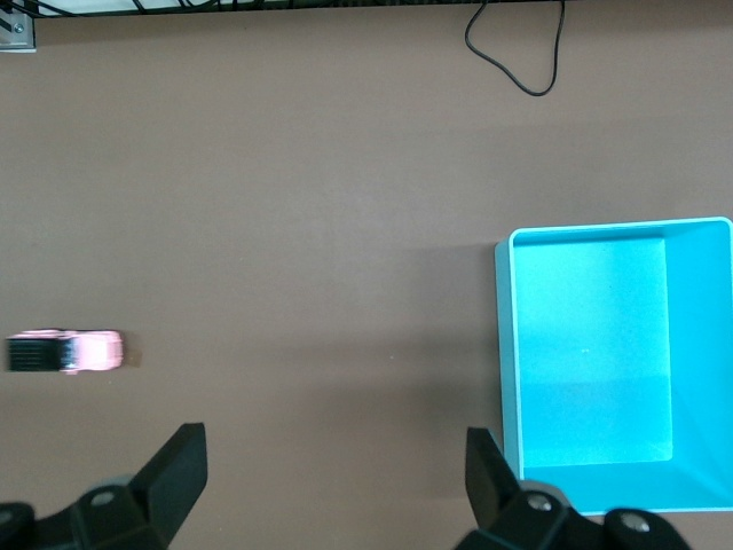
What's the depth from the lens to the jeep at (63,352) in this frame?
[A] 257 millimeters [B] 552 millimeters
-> [B] 552 millimeters
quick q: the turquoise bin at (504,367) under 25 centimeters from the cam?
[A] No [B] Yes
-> [A] No
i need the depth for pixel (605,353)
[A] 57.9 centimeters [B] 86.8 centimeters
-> [A] 57.9 centimeters
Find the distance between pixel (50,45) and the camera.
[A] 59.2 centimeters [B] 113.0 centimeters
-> [A] 59.2 centimeters
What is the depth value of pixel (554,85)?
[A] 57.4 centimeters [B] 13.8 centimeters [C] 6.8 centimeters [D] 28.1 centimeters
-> [A] 57.4 centimeters
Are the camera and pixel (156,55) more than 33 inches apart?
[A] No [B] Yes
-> [A] No
